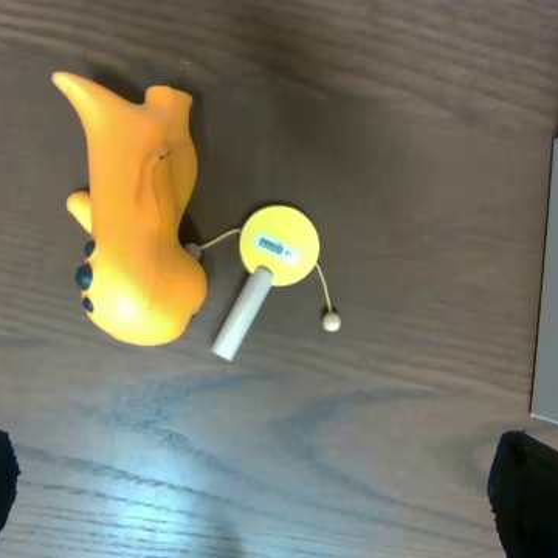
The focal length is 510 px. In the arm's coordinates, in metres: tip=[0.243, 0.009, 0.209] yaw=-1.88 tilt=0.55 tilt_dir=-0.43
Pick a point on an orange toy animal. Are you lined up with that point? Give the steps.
Orange toy animal: at (140, 276)
Spot straight below the gripper: (216, 366)
Offset right in the picture: about -0.040 m
Offset up in the picture: about 0.049 m
Picture right, in the arm's axes = (cos(yaw), sin(yaw)) = (cos(-1.88), sin(-1.88)) = (-0.304, -0.953)
Picture up, in the arm's axes = (-sin(yaw), cos(yaw)) = (0.953, -0.304)
Move = offset right * picture right + offset up * picture up = -0.040 * (-0.304, -0.953) + 0.049 * (0.953, -0.304) = (0.059, 0.023) m
Goal = tip + move = (0.243, 0.009) + (0.059, 0.023) = (0.302, 0.032) m
Length of the move = sqrt(0.059^2 + 0.023^2) = 0.063 m
Lined up (within 0.02 m)? 0.063 >= 0.02, so no
